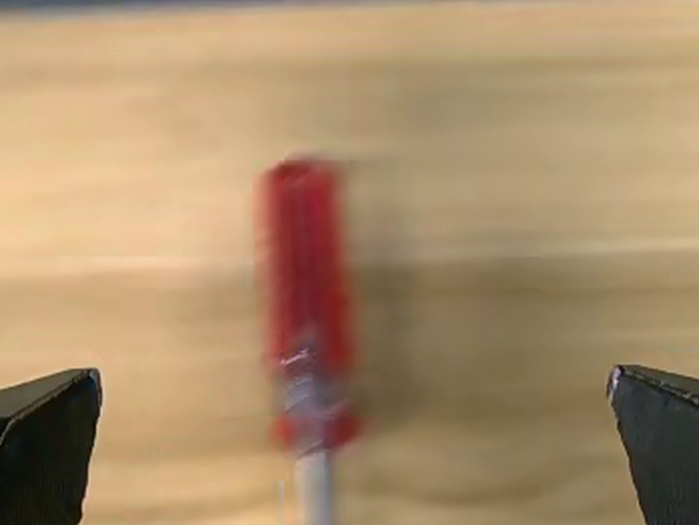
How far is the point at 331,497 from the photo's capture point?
8.19 inches

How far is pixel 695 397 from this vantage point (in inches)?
3.45

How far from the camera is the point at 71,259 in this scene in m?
0.237

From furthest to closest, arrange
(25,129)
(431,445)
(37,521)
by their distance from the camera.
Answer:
(25,129) → (431,445) → (37,521)

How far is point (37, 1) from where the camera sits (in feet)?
0.921

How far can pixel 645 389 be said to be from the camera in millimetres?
98

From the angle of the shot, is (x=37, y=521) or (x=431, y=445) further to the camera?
(x=431, y=445)

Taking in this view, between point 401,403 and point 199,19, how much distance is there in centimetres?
15.2

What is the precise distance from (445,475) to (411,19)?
155mm

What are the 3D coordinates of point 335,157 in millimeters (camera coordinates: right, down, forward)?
(-5, -33, 252)

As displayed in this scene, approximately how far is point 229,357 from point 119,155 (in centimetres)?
8.0

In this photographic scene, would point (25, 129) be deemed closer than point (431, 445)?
No

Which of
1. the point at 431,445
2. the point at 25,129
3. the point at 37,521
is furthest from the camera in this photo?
the point at 25,129

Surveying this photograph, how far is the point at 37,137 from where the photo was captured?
25.6cm

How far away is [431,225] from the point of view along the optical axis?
24.3 cm

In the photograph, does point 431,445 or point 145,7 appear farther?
point 145,7

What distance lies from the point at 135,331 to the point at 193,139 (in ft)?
0.223

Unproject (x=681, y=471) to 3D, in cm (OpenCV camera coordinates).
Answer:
(3.6, 2.3, 8.8)

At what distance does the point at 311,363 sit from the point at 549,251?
3.11 inches

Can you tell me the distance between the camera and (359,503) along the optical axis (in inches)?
8.17

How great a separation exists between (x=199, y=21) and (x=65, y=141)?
6.4cm

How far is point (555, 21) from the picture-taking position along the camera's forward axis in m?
0.279

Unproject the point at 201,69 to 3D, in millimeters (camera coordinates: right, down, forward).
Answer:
(-50, -65, 268)
